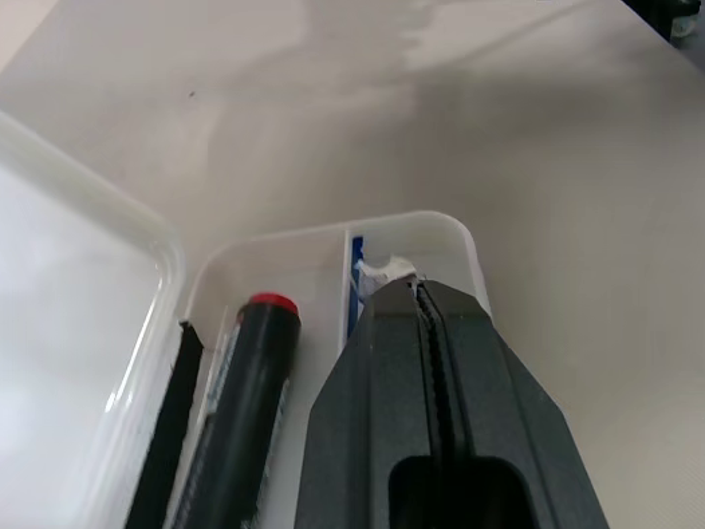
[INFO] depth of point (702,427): 13.2 cm
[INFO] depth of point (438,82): 27.5 cm
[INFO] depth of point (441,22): 31.9 cm
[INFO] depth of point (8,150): 16.0 cm
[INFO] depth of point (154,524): 14.3 cm
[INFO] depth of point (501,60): 27.7 cm
